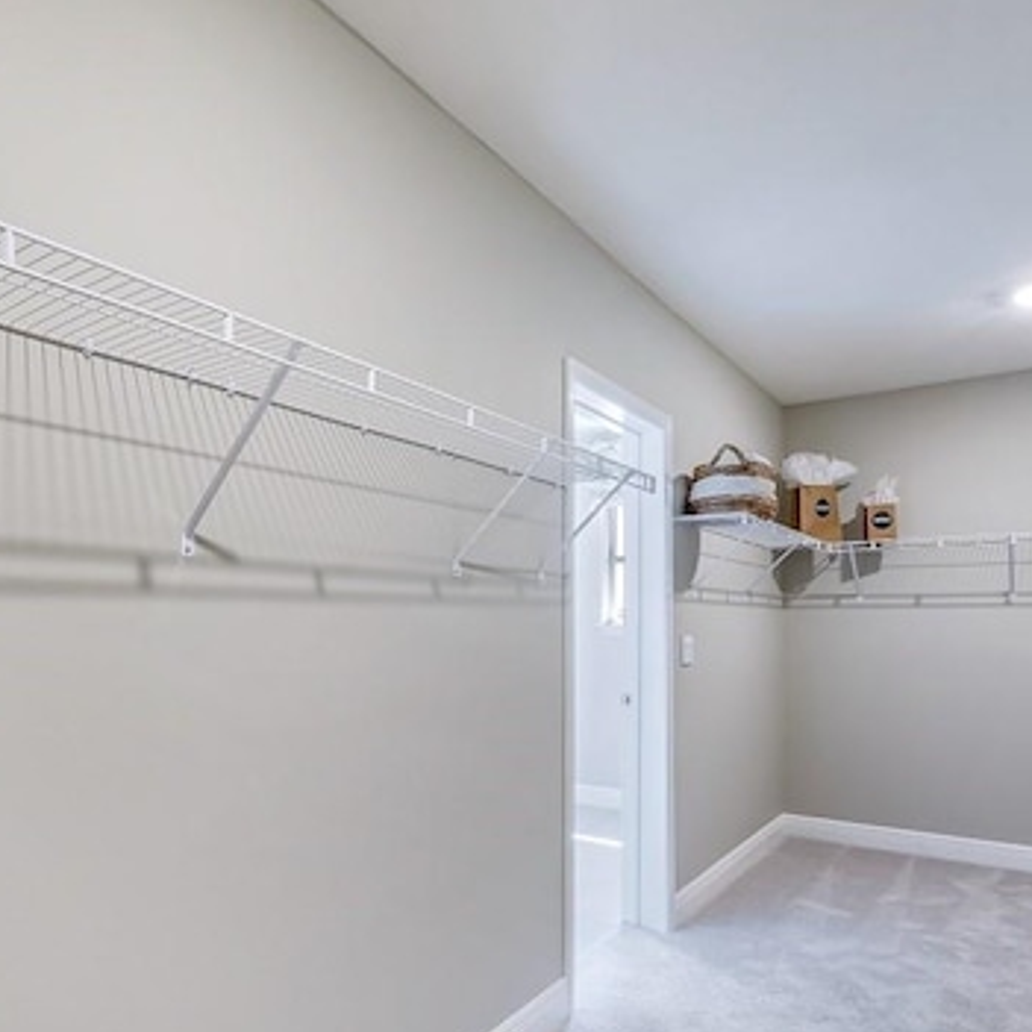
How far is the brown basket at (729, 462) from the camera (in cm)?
319.5
